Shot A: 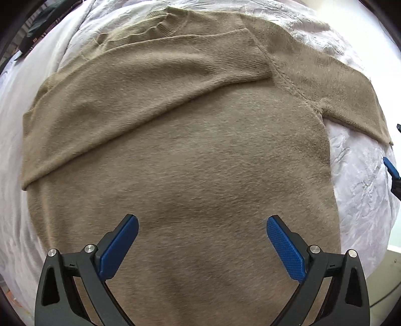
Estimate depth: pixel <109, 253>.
6.3 cm
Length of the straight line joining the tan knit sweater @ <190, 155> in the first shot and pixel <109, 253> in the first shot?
10.3 cm
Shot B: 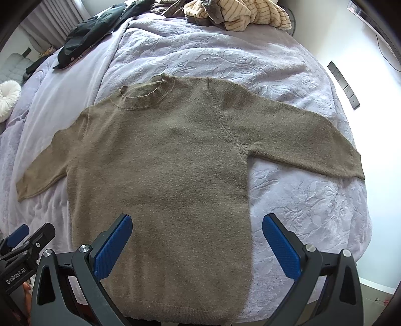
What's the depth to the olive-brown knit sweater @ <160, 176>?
27.4 cm
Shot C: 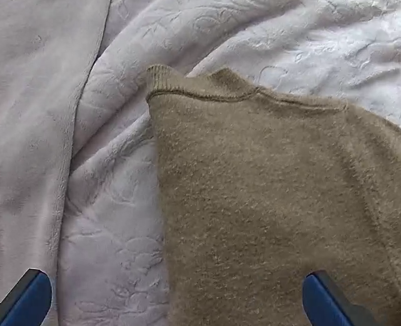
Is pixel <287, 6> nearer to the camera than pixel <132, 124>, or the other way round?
pixel <132, 124>
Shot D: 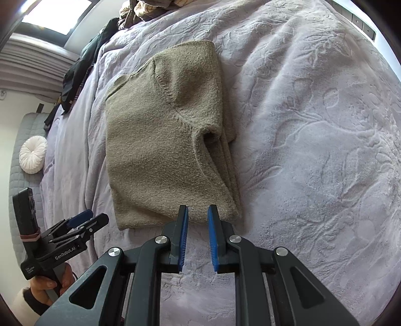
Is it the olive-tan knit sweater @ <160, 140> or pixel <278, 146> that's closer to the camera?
pixel <278, 146>
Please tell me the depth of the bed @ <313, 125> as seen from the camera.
12.2 cm
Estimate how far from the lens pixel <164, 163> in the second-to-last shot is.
21.8 cm
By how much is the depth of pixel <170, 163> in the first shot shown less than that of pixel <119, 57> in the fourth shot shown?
22.5 cm
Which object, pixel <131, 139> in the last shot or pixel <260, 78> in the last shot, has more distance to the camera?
pixel <131, 139> in the last shot
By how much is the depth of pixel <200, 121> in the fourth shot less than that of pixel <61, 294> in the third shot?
3.8 cm
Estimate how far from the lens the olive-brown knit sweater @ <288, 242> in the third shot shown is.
19.2 cm
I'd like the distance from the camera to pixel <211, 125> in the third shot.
22.6 cm
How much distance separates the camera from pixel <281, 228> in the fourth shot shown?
13.0 cm
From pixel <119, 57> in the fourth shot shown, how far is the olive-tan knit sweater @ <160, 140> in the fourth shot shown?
44.5 cm
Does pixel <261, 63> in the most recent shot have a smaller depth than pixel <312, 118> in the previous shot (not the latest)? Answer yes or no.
yes
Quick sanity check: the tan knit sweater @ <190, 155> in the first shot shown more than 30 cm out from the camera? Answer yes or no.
no
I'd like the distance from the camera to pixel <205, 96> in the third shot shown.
24.1 cm
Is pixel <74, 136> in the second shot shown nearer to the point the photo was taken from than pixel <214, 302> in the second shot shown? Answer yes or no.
no
